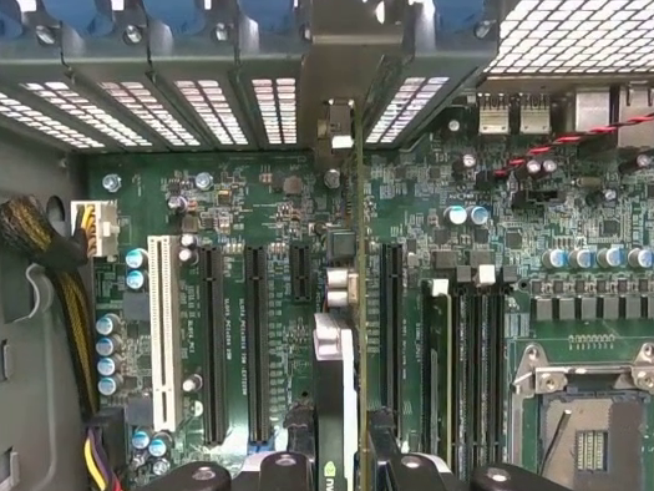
Question: how far away is pixel (x=559, y=167) from the camera in this shot
Answer: 231mm.

Question: Is pixel (x=127, y=60) in front of pixel (x=426, y=272), as seen from the camera?
Answer: Yes.

Question: Find the case. Give the pixel, then the depth in millimetres.
Answer: (x=336, y=40), 116mm

Question: What's the range from the camera to the green motherboard at pixel (x=561, y=214)?
Answer: 231mm.

